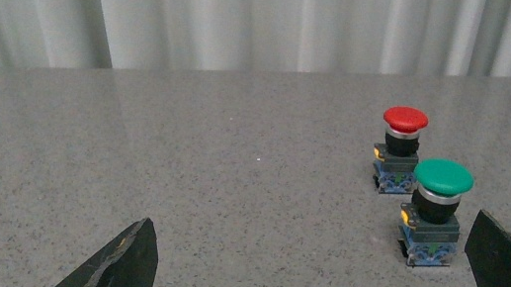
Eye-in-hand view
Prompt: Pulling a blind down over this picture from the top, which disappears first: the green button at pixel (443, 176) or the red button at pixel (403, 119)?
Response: The red button.

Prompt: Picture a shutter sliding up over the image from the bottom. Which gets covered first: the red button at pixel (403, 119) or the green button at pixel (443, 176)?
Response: The green button.

